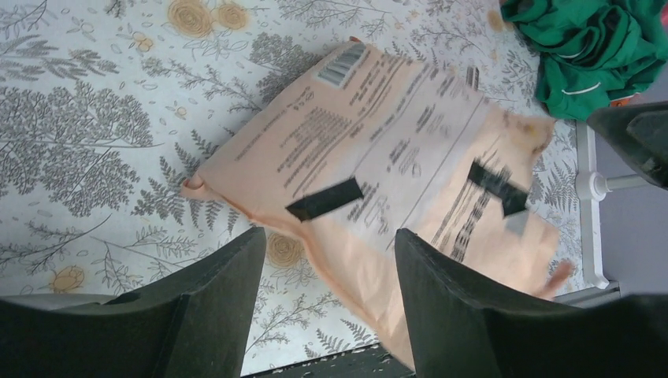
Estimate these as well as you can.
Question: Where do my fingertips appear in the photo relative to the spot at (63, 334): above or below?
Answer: Above

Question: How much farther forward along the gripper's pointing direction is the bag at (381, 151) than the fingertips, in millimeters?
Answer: About 107 millimeters

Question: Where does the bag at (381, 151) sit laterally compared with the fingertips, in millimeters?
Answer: Right 37 millimeters

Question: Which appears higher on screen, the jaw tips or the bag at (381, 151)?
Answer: The bag at (381, 151)

